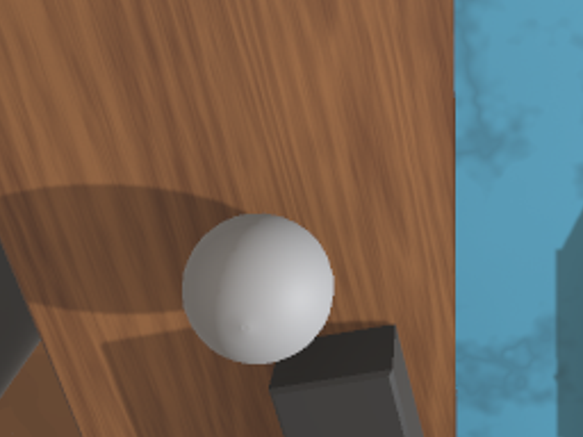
Estimate how far from the lens the ball at pixel (258, 287) is. [millimetres]
=> 229
Estimate how far from the lens the point at (194, 235) is. [millimetres]
=> 268
Estimate how far from the lens the point at (452, 228) is. [millimetres]
=> 256
